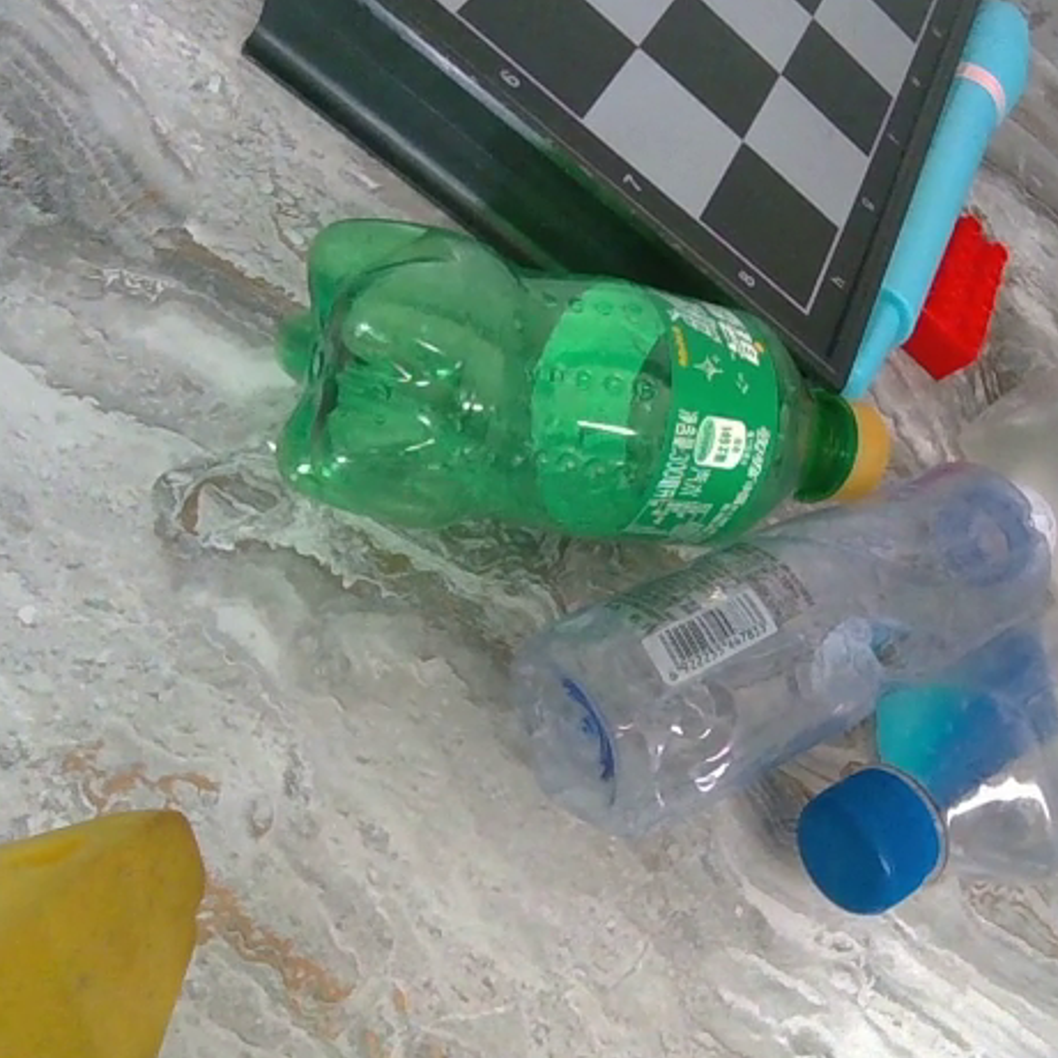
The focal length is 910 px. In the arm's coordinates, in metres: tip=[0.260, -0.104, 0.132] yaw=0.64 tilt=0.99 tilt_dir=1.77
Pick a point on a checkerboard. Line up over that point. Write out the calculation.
Checkerboard: at (670, 81)
Going straight down, the gripper lands at: (338, 881)
Gap right in the picture ≈ 0.052 m
Gap up in the picture ≈ 0.212 m
Picture right, in the arm's axes = (cos(yaw), sin(yaw)) = (cos(0.64), sin(0.64)) = (0.802, 0.597)
Picture up, in the arm's axes = (-sin(yaw), cos(yaw)) = (-0.597, 0.802)
Move = gap right × picture right + gap up × picture up = 0.052 × (0.802, 0.597) + 0.212 × (-0.597, 0.802) = (-0.085, 0.201) m
Goal = tip + move = (0.260, -0.104) + (-0.085, 0.201) = (0.175, 0.097) m
Distance to move = √((-0.085)² + 0.201²) = 0.218 m
Lined up to begin with (within 0.02 m)? 0.218 ≥ 0.02, so no
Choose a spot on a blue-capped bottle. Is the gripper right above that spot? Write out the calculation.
Blue-capped bottle: at (969, 796)
Going straight down, the gripper lands at: (338, 881)
Gap right in the picture ≈ 0.137 m
Gap up in the picture ≈ 0.021 m
Picture right, in the arm's axes = (cos(yaw), sin(yaw)) = (cos(0.64), sin(0.64)) = (0.802, 0.597)
Picture up, in the arm's axes = (-sin(yaw), cos(yaw)) = (-0.597, 0.802)
Move = gap right × picture right + gap up × picture up = 0.137 × (0.802, 0.597) + 0.021 × (-0.597, 0.802) = (0.097, 0.099) m
Goal = tip + move = (0.260, -0.104) + (0.097, 0.099) = (0.357, -0.005) m
Distance to move = √(0.097² + 0.099²) = 0.139 m
Lined up (within 0.02 m)? 0.139 ≥ 0.02, so no
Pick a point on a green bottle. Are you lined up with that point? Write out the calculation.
Green bottle: at (532, 405)
Going straight down, the gripper lands at: (338, 881)
Gap right in the picture ≈ 0.011 m
Gap up in the picture ≈ 0.087 m
Picture right, in the arm's axes = (cos(yaw), sin(yaw)) = (cos(0.64), sin(0.64)) = (0.802, 0.597)
Picture up, in the arm's axes = (-sin(yaw), cos(yaw)) = (-0.597, 0.802)
Move = gap right × picture right + gap up × picture up = 0.011 × (0.802, 0.597) + 0.087 × (-0.597, 0.802) = (-0.043, 0.076) m
Goal = tip + move = (0.260, -0.104) + (-0.043, 0.076) = (0.217, -0.028) m
Distance to move = √((-0.043)² + 0.076²) = 0.087 m
Lined up (within 0.02 m)? 0.087 ≥ 0.02, so no
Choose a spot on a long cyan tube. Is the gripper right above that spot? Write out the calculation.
Long cyan tube: at (934, 219)
Going straight down, the gripper lands at: (338, 881)
Gap right in the picture ≈ 0.170 m
Gap up in the picture ≈ 0.224 m
Picture right, in the arm's axes = (cos(yaw), sin(yaw)) = (cos(0.64), sin(0.64)) = (0.802, 0.597)
Picture up, in the arm's axes = (-sin(yaw), cos(yaw)) = (-0.597, 0.802)
Move = gap right × picture right + gap up × picture up = 0.170 × (0.802, 0.597) + 0.224 × (-0.597, 0.802) = (0.003, 0.281) m
Goal = tip + move = (0.260, -0.104) + (0.003, 0.281) = (0.263, 0.177) m
Distance to move = √(0.003² + 0.281²) = 0.281 m
Lined up (within 0.02 m)? 0.281 ≥ 0.02, so no
